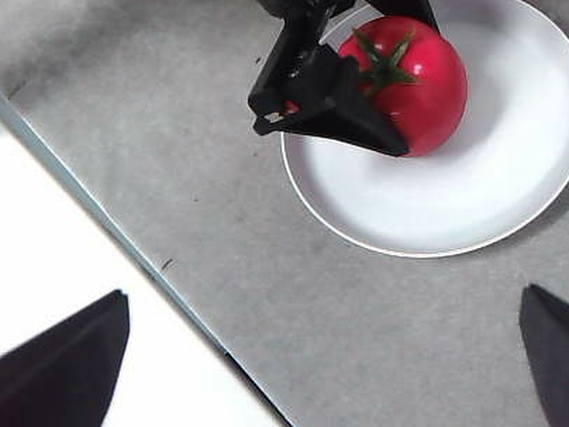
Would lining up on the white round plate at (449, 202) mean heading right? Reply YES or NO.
YES
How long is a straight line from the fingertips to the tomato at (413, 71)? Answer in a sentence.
From the end effector fingertips to the tomato at (413, 71) it is 0.234 meters.
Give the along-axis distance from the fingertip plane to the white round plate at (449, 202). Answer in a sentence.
Moving straight along its axis, the tool tip reaches the level of the white round plate at (449, 202) after 0.229 meters.
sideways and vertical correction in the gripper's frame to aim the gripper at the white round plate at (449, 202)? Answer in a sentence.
It's 0.072 meters to the right and 0.087 meters down in the gripper's frame.
